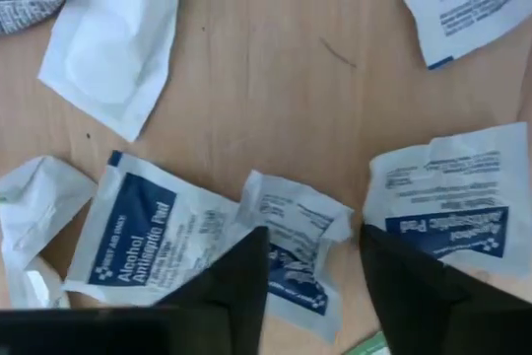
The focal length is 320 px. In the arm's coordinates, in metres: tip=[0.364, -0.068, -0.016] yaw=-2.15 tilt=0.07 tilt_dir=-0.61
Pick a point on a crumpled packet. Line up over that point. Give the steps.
Crumpled packet: pixel (292, 248)
Spot straight below the gripper: (311, 236)
Offset right in the image: about -0.007 m
Offset up in the image: about 0.001 m
Image right, in the arm's axes = (cos(yaw), sin(yaw)) = (cos(-2.15), sin(-2.15)) = (-0.547, -0.837)
Image up, in the arm's axes = (-sin(yaw), cos(yaw)) = (0.837, -0.547)
Move = offset right * image right + offset up * image up = -0.007 * (-0.547, -0.837) + 0.001 * (0.837, -0.547) = (0.005, 0.005) m
Goal = tip + move = (0.364, -0.068) + (0.005, 0.005) = (0.369, -0.063) m
Length of the move = sqrt(0.005^2 + 0.005^2) = 0.007 m
Lined up before moving (within 0.02 m)? 0.007 < 0.02, so yes
